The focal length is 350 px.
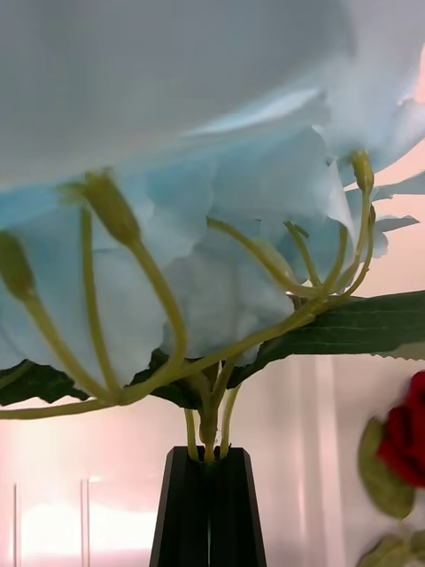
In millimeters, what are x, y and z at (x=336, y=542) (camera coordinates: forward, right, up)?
(257, 94, -194)

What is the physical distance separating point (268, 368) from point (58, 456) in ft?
0.558

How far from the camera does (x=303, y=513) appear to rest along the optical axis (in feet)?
0.847

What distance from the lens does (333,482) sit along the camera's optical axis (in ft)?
0.862

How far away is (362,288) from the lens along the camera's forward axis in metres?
0.283

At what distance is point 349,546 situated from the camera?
0.267m

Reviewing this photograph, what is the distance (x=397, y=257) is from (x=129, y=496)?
282 millimetres

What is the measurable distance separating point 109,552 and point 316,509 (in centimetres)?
15.6

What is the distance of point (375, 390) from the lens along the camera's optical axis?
27.8 cm

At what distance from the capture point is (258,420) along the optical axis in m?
0.263

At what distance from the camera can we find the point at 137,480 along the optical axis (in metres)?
0.255

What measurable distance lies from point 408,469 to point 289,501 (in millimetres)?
89

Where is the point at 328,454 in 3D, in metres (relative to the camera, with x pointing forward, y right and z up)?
(0.267, 0.091, -0.132)

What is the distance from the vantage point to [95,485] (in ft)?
0.833
